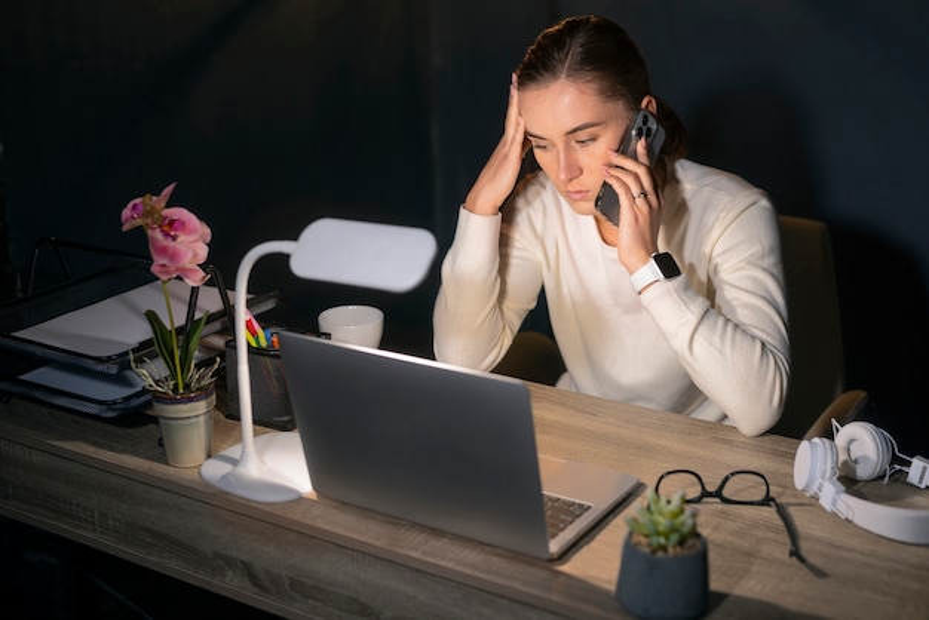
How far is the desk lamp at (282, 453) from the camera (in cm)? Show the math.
Endpoints: (361, 221), (218, 488)
Actual size ~ 36.7 cm
Apparent size = sqrt((361 - 218)**2 + (488 - 221)**2) = 303 px
Focal length ~ 1250 px
Depth = focal length * actual size / apparent size = 1250 * 36.7 / 303 = 151.4 cm
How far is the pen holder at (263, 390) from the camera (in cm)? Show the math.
Endpoints: (226, 341), (293, 429)
Actual size ~ 15.8 cm
Apparent size = sqrt((293 - 226)**2 + (429 - 341)**2) = 111 px
Depth = focal length * actual size / apparent size = 1250 * 15.8 / 111 = 177.9 cm
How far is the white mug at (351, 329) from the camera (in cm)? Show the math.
Endpoints: (317, 319), (383, 329)
Actual size ~ 10.4 cm
Apparent size = sqrt((383 - 317)**2 + (329 - 319)**2) = 67 px
Depth = focal length * actual size / apparent size = 1250 * 10.4 / 67 = 194.0 cm
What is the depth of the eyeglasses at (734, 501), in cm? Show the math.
Endpoints: (653, 487), (805, 560)
Actual size ~ 21.6 cm
Apparent size = sqrt((805 - 653)**2 + (560 - 487)**2) = 169 px
Depth = focal length * actual size / apparent size = 1250 * 21.6 / 169 = 159.8 cm
